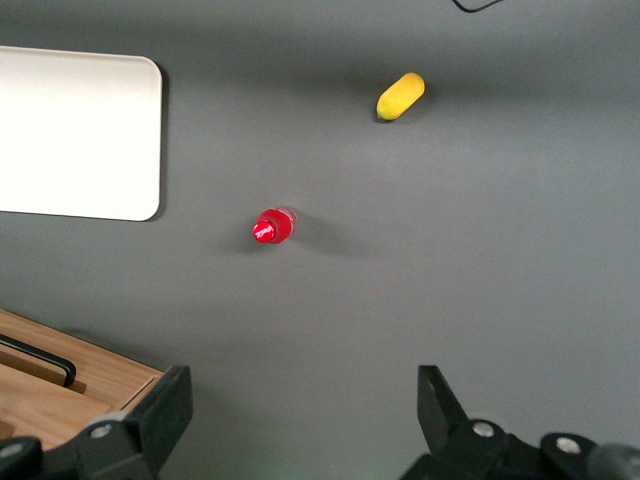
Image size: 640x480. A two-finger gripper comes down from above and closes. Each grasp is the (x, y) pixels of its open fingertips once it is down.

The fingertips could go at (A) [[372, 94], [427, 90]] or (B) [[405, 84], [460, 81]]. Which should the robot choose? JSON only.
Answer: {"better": "A", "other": "finger_hits_object"}

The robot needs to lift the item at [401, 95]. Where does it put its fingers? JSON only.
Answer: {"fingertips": [[386, 83], [412, 113]]}

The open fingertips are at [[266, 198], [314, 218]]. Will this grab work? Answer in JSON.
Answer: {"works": false, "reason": "misses"}

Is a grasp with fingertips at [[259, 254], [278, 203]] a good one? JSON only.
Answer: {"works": true}

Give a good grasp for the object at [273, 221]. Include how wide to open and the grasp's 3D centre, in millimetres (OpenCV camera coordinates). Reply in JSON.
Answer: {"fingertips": [[263, 252], [281, 209]], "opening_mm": 61, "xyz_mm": [-68, -12, 502]}

